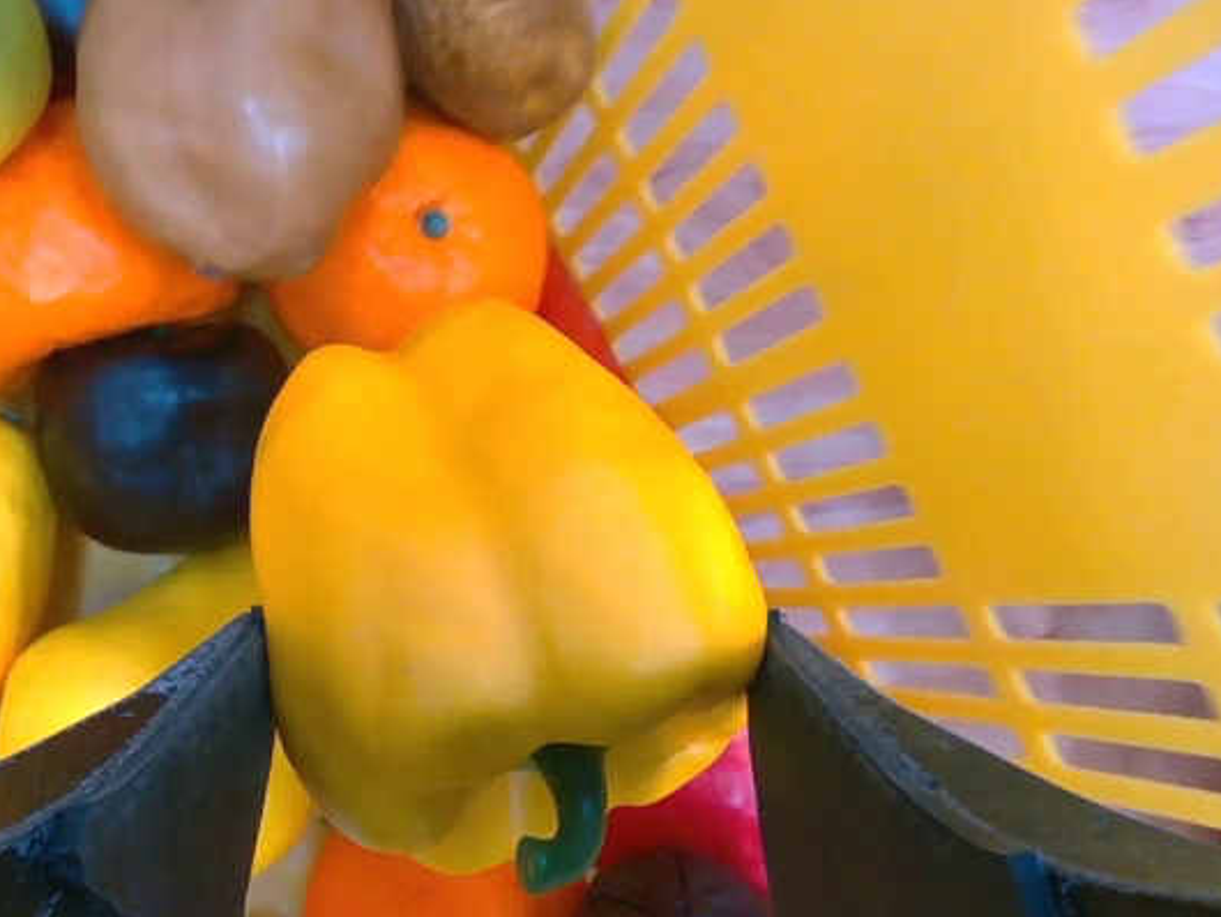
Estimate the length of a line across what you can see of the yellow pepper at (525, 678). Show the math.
Actual size ≈ 8.3 cm
Opposite edges: (418, 330), (584, 869)
Apparent size = √((584 − 418)² + (869 − 330)²) = 564 px
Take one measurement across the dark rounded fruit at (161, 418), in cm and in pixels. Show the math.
Actual size ≈ 5.2 cm
Opposite edges: (161, 328), (161, 551)
Apparent size = 551 − 328 = 223 px
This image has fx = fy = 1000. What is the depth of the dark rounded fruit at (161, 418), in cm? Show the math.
Depth = focal length × actual size / apparent size = 1000 × 5.2 / 223 = 23.3 cm
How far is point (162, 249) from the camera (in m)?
0.21
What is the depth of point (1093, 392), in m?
0.17
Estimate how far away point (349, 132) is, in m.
0.19
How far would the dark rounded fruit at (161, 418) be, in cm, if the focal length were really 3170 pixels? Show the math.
Depth = focal length × actual size / apparent size = 3170 × 5.2 / 223 = 73.9 cm
